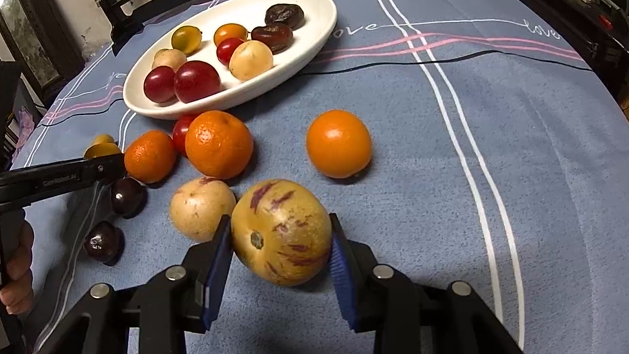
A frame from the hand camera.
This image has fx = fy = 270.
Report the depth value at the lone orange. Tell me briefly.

139 mm, roughly.

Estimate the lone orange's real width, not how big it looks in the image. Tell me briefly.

About 36 mm.

